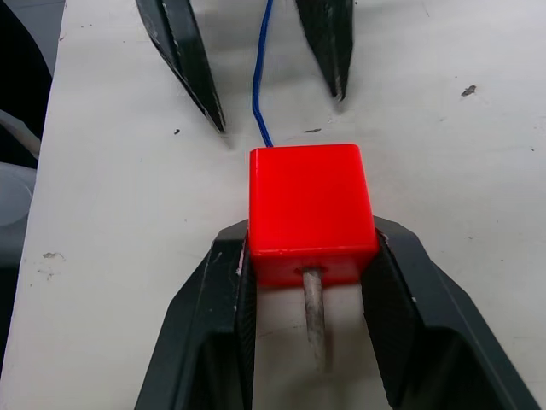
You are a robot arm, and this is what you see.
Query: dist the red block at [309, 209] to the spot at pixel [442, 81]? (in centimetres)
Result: about 8.6 centimetres
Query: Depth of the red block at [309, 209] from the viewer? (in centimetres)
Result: about 7.9 centimetres
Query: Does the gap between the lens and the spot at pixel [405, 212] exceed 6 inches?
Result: no
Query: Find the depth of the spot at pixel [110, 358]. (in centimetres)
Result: about 8.7 centimetres
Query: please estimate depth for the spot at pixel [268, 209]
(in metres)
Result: about 0.079 metres
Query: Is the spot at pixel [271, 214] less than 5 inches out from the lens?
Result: yes
